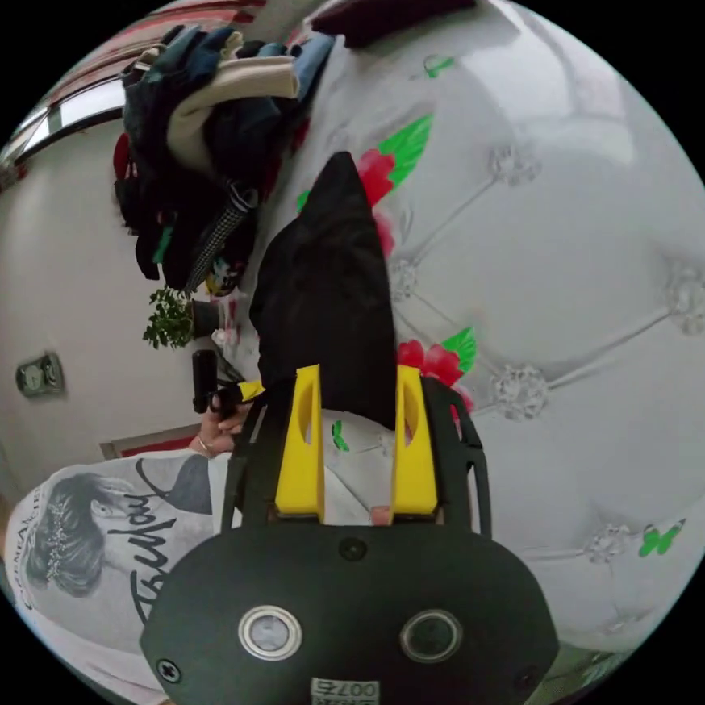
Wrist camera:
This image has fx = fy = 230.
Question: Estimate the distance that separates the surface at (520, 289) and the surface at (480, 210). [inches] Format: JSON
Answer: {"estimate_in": 2.1}

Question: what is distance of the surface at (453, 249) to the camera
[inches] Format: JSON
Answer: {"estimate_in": 5.1}

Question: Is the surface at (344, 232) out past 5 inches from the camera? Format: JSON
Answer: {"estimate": true}

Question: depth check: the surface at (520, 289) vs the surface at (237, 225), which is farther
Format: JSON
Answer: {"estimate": "surface at (237, 225)"}

